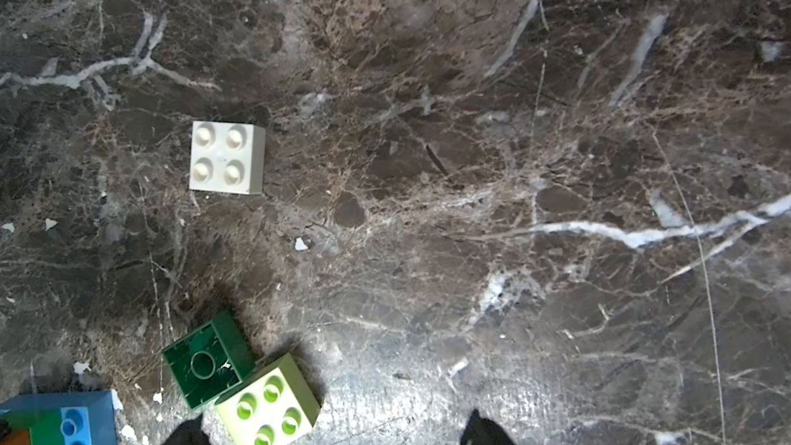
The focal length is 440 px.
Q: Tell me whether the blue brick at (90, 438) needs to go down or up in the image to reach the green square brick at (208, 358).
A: Up
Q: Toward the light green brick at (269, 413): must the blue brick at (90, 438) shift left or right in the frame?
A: Right
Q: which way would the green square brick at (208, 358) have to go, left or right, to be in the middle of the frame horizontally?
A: Right
